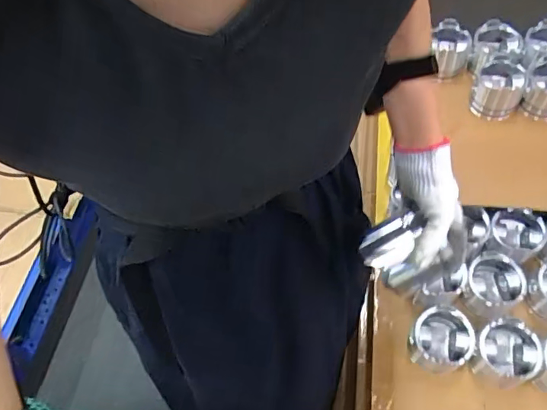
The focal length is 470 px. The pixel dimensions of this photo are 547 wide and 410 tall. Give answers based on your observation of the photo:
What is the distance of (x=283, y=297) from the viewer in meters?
0.555

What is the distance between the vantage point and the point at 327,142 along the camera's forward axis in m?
0.319

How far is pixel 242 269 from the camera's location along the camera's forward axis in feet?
1.636

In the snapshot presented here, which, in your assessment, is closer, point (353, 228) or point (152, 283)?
point (152, 283)

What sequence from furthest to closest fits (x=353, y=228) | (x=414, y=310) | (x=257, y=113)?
(x=414, y=310), (x=353, y=228), (x=257, y=113)

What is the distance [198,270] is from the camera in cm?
49.8

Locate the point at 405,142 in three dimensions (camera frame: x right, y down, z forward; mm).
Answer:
(145, -69, 512)

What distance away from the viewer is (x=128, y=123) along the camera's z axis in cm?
25.5

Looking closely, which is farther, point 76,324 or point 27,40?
point 76,324

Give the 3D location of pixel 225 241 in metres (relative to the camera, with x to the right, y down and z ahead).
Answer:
(-0.049, 0.037, 0.477)

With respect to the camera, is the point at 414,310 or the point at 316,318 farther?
the point at 414,310

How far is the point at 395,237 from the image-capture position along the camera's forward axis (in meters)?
0.540

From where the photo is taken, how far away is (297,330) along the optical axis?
618 mm

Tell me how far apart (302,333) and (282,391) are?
127 millimetres

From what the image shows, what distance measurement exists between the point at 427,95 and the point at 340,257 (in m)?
0.229

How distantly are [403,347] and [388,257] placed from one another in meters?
0.346

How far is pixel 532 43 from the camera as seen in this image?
3.123 feet

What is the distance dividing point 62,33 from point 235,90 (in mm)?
93

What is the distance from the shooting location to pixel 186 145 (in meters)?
0.276

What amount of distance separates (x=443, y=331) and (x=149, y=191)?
2.136 feet

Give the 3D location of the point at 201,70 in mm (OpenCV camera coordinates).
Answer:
(-39, -73, 254)

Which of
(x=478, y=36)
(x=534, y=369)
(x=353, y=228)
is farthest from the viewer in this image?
(x=478, y=36)

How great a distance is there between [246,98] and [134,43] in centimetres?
7.0
